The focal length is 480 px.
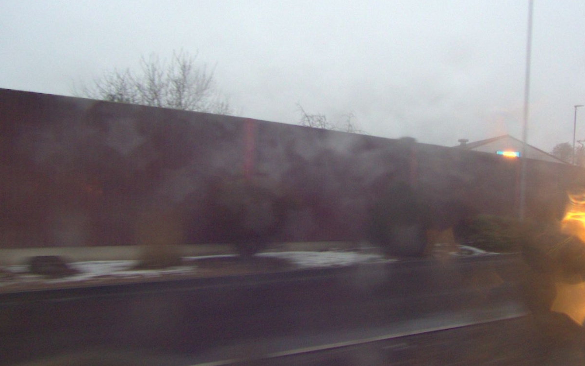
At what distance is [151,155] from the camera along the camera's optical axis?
10699 mm

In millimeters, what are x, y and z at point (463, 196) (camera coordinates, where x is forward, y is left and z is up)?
(16855, -6019, -452)

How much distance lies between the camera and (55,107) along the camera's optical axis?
970 cm

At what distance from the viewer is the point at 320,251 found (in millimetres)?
11795

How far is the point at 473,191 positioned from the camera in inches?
676

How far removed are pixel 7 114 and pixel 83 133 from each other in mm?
1382

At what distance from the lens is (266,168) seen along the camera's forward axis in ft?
39.7

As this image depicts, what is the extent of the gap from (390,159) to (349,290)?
4053mm

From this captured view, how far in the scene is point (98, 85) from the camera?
33.1 ft

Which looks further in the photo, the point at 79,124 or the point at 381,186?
the point at 381,186

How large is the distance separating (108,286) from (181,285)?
1.20 meters

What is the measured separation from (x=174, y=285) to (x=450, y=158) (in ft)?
36.9

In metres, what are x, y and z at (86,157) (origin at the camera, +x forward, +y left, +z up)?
(10.01, 4.33, 0.51)

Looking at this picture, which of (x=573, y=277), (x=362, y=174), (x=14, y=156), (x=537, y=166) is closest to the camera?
(x=573, y=277)

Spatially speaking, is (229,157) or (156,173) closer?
(156,173)

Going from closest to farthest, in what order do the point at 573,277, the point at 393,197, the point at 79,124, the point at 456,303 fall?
the point at 573,277 → the point at 79,124 → the point at 393,197 → the point at 456,303

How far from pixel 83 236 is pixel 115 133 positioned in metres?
2.22

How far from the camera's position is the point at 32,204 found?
31.2 feet

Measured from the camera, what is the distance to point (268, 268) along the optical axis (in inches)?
384

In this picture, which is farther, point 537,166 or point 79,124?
point 537,166

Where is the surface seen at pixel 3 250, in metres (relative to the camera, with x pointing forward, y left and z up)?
(9.06, 5.55, -1.24)

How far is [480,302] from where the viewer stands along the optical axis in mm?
17232

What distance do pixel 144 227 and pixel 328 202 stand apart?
18.3ft
